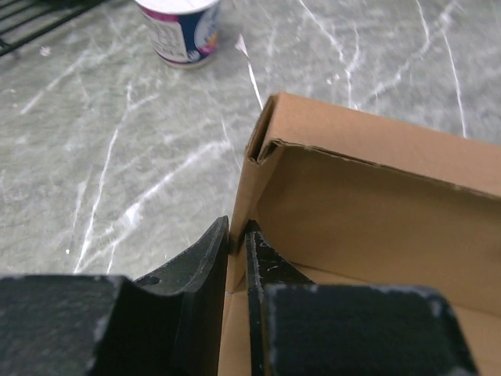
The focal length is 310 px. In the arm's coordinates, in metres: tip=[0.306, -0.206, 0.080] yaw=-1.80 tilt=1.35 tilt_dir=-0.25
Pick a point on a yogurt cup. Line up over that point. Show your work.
Yogurt cup: pixel (183, 27)
Going straight down, the gripper lands at: (237, 226)
Error right in the picture ~ -0.044 m
Error up in the picture ~ 0.159 m
Picture right, in the arm's axes = (cos(yaw), sin(yaw)) = (cos(-1.80), sin(-1.80)) = (-0.227, -0.974)
Picture up, in the arm's axes = (-sin(yaw), cos(yaw)) = (0.974, -0.227)
Move = error right * picture right + error up * picture up = -0.044 * (-0.227, -0.974) + 0.159 * (0.974, -0.227) = (0.165, 0.007) m
Target = tip + move = (0.306, -0.206) + (0.165, 0.007) = (0.471, -0.199) m
Distance to move = sqrt(0.165**2 + 0.007**2) = 0.165 m
Already lined up (within 0.02 m)? 0.165 >= 0.02, so no
